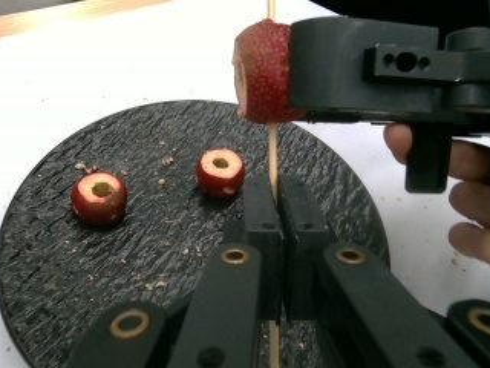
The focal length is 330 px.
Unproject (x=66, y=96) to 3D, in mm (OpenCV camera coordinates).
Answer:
(-149, -74, 274)

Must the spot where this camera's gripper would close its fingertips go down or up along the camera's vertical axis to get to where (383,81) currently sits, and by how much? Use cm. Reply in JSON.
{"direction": "up", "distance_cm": 3.7}

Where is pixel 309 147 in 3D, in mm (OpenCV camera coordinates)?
(47, -26, 242)

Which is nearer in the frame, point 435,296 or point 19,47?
point 435,296

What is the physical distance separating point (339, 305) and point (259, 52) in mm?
62

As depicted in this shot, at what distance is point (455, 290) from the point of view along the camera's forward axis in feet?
0.67

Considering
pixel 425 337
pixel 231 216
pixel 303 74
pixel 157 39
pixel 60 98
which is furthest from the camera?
pixel 157 39

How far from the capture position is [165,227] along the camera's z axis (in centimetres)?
19.3

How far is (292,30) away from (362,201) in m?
0.15

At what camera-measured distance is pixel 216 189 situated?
8.04 inches

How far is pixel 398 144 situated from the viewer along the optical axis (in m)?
0.14

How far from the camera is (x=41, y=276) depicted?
0.15m

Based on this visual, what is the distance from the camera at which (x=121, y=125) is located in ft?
0.76

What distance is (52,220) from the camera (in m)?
0.18

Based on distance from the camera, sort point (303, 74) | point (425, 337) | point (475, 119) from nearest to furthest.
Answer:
1. point (425, 337)
2. point (303, 74)
3. point (475, 119)

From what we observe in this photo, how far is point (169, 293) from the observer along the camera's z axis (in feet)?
0.55

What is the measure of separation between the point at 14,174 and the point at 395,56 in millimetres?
229

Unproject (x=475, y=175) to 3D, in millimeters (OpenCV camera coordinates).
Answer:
(99, -4, 143)

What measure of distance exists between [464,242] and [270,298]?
0.11 m

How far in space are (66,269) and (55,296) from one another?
0.049 feet

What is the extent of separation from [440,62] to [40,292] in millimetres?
179

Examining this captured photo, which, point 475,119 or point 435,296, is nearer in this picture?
point 475,119

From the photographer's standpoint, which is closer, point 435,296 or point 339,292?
point 339,292

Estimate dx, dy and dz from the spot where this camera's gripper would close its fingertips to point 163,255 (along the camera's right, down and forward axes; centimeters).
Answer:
(-5.2, 3.1, 6.7)

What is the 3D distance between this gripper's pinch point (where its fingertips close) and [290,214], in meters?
0.03

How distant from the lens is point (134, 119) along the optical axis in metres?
0.23

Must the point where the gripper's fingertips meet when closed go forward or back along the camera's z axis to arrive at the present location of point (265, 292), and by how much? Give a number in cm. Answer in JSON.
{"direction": "back", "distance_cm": 3.5}
